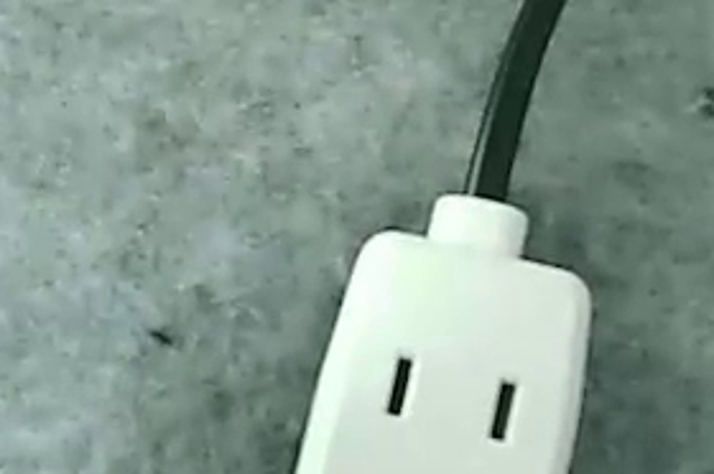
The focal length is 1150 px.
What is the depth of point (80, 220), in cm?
15.8
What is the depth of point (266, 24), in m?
0.16
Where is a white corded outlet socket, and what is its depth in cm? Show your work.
Location: (450, 380)
Endpoints: (314, 402), (567, 465)
Apparent size = sqrt((567 - 314)**2 + (465 - 402)**2) = 261 px
Real size ~ 2.9 cm
Distance = focal length * real size / apparent size = 1150 * 2.9 / 261 = 12.8 cm
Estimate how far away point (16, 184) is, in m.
0.16
